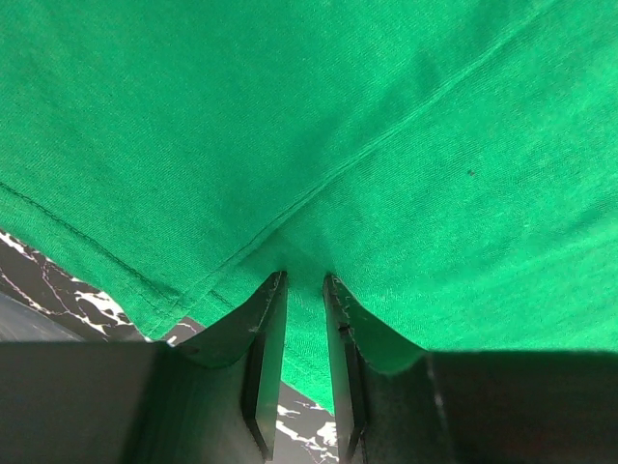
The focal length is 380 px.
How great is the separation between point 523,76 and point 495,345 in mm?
121

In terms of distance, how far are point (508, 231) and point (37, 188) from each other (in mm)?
166

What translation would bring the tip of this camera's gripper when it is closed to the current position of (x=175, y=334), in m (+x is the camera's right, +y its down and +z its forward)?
(-0.064, 0.029, 0.033)

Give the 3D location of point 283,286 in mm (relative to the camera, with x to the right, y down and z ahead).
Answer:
(-10, 19, 137)

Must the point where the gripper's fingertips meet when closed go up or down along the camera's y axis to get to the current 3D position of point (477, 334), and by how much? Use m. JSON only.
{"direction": "down", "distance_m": 0.026}

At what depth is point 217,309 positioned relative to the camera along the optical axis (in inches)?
6.54

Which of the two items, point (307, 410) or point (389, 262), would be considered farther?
point (307, 410)

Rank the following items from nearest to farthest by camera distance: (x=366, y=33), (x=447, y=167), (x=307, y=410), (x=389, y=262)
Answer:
(x=366, y=33)
(x=447, y=167)
(x=389, y=262)
(x=307, y=410)

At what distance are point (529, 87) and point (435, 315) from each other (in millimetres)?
97

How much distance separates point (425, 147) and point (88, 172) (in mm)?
112

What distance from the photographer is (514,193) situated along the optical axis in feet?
0.412

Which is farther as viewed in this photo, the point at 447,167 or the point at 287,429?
the point at 287,429

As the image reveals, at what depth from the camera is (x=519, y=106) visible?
0.355 feet

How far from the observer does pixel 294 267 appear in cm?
15.1

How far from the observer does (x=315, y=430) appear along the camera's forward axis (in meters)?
0.233

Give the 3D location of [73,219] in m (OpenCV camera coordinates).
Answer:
(-0.087, -0.006, 0.137)

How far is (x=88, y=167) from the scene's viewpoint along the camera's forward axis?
12.5 cm

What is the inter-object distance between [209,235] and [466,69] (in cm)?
10.0

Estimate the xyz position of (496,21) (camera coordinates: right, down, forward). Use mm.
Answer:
(47, -54, 94)

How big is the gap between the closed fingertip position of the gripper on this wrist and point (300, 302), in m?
0.016

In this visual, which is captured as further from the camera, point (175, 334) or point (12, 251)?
point (175, 334)

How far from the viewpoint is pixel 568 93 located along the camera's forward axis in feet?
0.343

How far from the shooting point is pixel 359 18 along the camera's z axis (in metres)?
0.095

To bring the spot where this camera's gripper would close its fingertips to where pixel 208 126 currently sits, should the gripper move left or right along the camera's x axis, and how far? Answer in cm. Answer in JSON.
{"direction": "left", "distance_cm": 3.0}

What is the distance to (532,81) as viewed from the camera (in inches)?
4.08

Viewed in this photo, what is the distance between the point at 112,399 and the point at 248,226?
10.9 centimetres

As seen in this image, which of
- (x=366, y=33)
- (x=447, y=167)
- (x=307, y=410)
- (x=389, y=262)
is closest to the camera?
(x=366, y=33)
